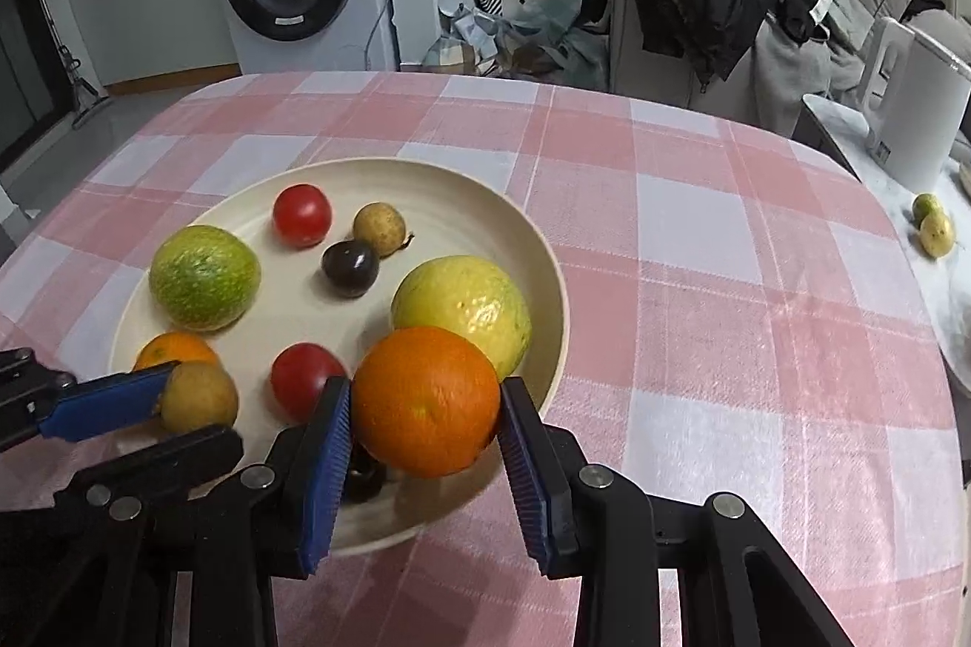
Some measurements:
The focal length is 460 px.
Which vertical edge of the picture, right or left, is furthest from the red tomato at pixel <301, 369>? Right
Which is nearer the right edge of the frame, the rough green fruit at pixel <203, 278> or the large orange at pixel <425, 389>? The large orange
